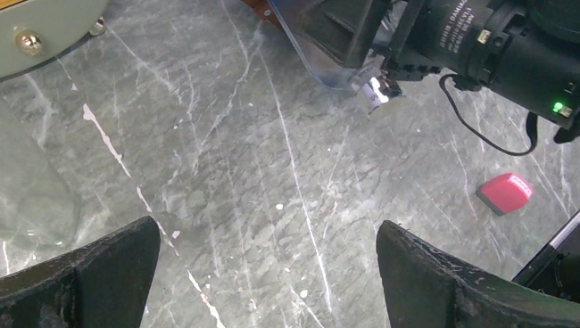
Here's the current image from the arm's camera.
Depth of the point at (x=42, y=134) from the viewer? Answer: 38.8 cm
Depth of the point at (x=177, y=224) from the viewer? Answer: 38.4 cm
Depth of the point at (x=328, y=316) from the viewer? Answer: 38.3 cm
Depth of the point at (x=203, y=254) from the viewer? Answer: 37.8 cm
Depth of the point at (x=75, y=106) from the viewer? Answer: 40.9 cm
